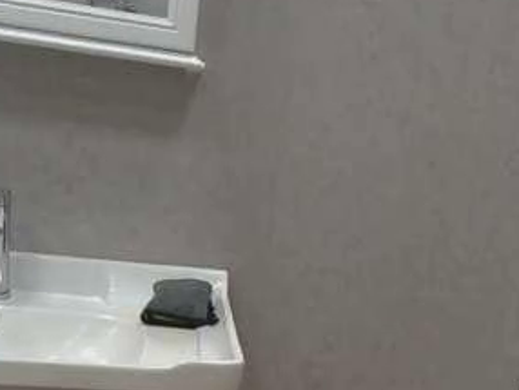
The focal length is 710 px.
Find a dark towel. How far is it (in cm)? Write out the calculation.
Position in the image: (180, 303)
Endpoints: (147, 303), (211, 303)
Size in pixels = 211 - 147 = 64 px
Actual size: about 10.5 cm
Distance from the camera = focal length * actual size / size in pixels = 710 * 10.5 / 64 = 116.5 cm
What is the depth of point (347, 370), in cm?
143.6
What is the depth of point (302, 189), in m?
1.34
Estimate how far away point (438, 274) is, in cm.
143.4
